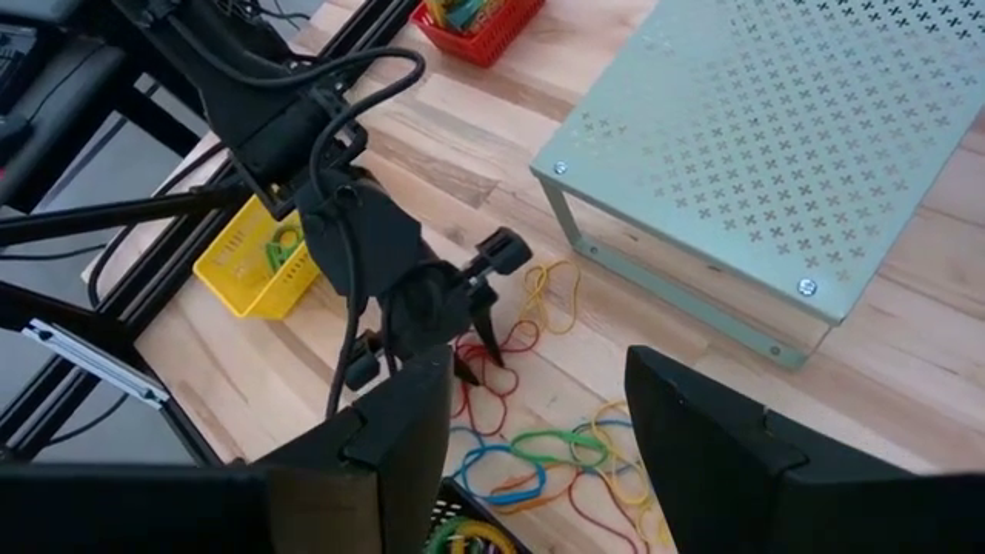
### Side of the black basket at <456, 502> with respect to the end effector: left or right?
left

### In the wrist-mounted camera's picture, how far above or below the tool's aim does the black basket at <456, 502> appear in mm?
238 down

### Distance the end effector must still advance to draw even with the black basket at <456, 502> in mm?
202

